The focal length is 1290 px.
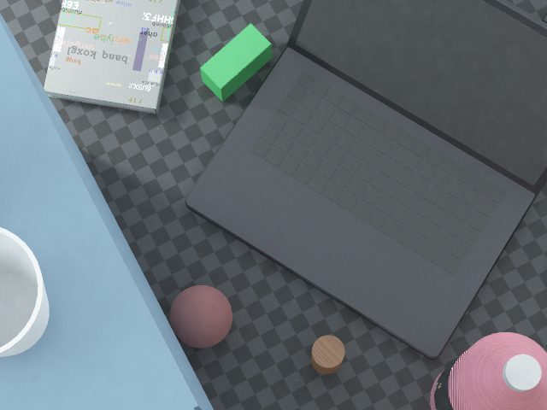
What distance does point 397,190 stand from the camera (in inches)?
55.95

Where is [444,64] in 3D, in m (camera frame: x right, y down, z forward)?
(0.182, -0.149, 1.368)

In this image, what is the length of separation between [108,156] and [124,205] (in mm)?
59

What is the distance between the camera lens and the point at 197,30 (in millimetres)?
1480

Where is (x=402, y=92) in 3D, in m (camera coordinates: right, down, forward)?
(0.142, -0.124, 1.421)

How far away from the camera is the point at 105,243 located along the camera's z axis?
0.88m

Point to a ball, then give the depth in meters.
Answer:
(201, 316), 1.338 meters

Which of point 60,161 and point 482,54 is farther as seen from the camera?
point 482,54

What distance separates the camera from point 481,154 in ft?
4.66

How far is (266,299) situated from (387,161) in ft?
0.67

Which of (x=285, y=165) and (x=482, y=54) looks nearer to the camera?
(x=482, y=54)

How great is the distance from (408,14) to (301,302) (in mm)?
331

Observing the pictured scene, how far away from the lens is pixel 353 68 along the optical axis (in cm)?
143.4

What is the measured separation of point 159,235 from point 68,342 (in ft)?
1.85

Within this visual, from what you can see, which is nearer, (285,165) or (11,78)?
(11,78)

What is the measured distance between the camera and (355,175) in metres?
1.43

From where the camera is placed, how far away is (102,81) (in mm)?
1446

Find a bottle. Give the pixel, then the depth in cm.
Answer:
[494,377], 110.9 cm

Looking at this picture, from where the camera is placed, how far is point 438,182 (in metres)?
1.42
